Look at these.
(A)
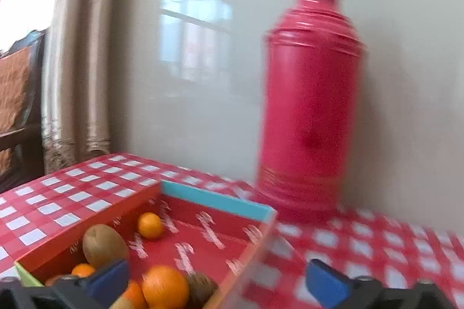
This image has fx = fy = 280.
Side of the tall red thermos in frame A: right.
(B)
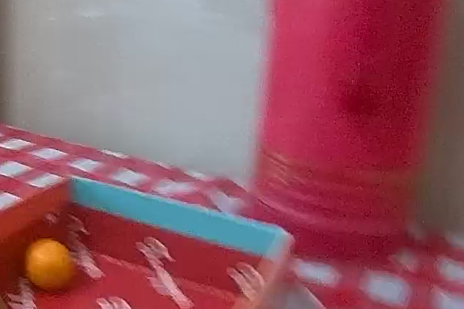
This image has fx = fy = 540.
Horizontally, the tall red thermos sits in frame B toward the right.
